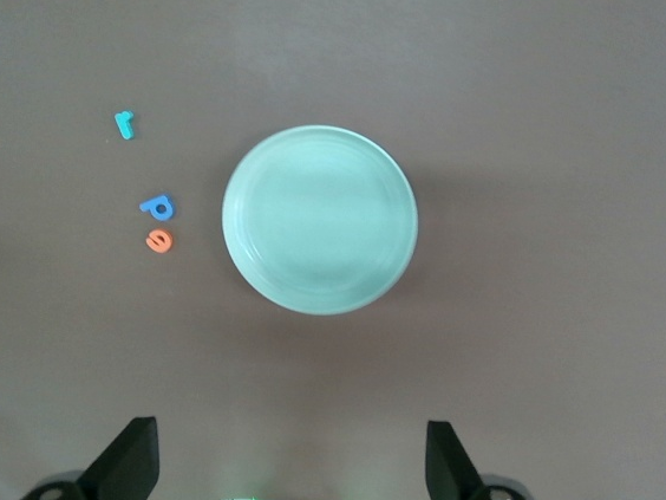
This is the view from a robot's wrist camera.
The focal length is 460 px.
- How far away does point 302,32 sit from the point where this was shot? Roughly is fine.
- 436 mm.
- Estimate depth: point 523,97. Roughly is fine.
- 445 mm.
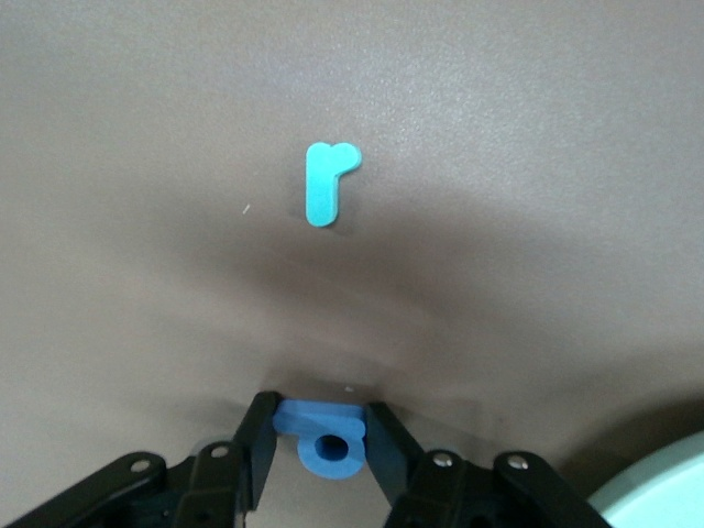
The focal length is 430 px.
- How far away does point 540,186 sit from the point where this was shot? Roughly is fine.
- 132 mm.
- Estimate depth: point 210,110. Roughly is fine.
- 139 mm.
